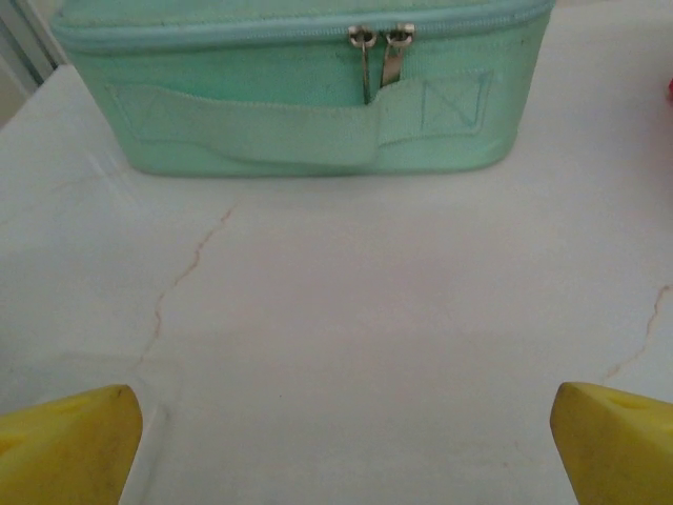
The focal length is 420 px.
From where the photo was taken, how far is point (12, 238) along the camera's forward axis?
0.237 meters

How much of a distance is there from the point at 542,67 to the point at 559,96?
1.51 inches

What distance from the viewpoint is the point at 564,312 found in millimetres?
168

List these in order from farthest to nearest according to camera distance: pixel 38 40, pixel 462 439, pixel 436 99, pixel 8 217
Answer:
pixel 38 40, pixel 8 217, pixel 436 99, pixel 462 439

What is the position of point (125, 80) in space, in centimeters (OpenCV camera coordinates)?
(-10.9, -8.9, 21.2)

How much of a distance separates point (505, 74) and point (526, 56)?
1.2 cm

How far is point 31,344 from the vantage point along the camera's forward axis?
186mm

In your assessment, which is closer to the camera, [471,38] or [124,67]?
[471,38]

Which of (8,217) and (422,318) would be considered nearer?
(422,318)

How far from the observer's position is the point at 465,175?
9.00 inches

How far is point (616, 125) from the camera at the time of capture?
24.2 centimetres

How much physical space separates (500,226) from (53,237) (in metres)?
0.243

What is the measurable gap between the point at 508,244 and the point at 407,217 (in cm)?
5.0

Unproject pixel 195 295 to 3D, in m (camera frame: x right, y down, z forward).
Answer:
(-0.067, 0.020, 0.195)

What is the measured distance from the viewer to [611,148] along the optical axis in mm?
230

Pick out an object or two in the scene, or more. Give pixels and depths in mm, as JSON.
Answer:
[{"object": "mint-green case", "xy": [305, 95], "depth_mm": 197}]

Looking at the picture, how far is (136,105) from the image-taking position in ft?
0.729

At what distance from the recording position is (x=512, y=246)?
193 millimetres
